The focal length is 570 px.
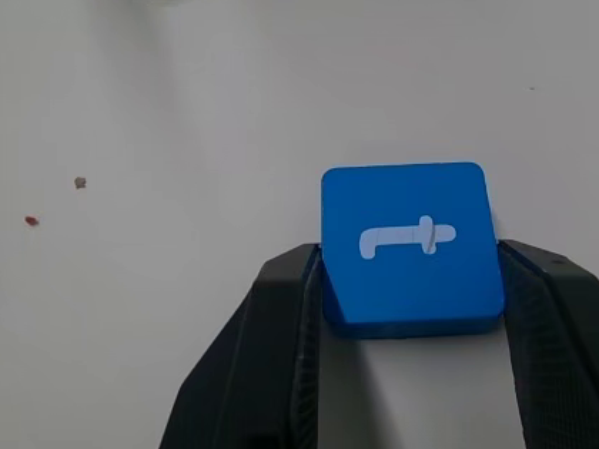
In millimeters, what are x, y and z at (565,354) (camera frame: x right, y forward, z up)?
(32, 66, -16)

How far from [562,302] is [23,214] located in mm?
128

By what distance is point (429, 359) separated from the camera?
0.111 metres

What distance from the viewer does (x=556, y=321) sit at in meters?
0.069

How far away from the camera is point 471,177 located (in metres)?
0.102

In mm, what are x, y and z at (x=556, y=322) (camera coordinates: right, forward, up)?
(33, 69, -13)

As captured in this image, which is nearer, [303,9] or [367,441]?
[367,441]

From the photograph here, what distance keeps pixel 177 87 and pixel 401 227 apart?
0.288ft

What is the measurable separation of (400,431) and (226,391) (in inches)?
2.08

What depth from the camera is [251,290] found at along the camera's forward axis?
0.260ft

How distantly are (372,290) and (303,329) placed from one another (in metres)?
0.025

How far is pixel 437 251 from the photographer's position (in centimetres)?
9.7

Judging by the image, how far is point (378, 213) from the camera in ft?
0.329

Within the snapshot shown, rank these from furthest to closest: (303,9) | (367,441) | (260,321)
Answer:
(303,9) > (367,441) > (260,321)

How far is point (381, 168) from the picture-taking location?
10.5 centimetres

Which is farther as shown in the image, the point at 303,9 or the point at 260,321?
the point at 303,9

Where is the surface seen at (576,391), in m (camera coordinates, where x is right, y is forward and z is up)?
(0.032, 0.063, -0.020)

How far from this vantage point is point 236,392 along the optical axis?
65 millimetres

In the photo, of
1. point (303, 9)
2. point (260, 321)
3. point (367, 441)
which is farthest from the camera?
point (303, 9)

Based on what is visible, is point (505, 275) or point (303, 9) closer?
point (505, 275)

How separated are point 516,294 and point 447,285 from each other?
12 mm

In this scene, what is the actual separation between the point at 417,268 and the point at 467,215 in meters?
0.014

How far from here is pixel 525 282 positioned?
8.2cm
